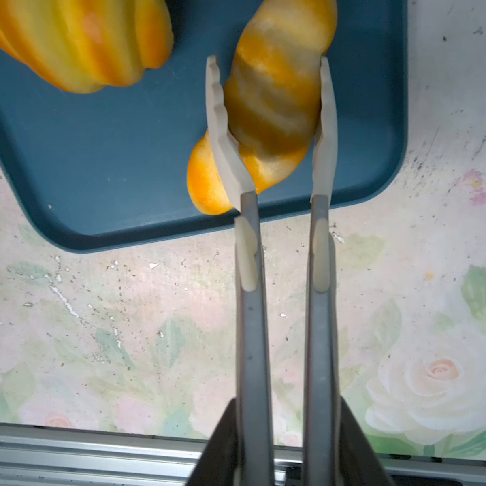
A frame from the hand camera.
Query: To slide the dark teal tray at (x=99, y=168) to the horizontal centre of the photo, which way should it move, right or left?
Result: right
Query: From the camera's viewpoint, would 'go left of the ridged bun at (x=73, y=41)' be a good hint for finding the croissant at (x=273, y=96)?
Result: no
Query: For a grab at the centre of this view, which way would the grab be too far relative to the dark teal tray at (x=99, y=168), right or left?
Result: right
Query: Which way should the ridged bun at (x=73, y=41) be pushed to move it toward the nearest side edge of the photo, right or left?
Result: left
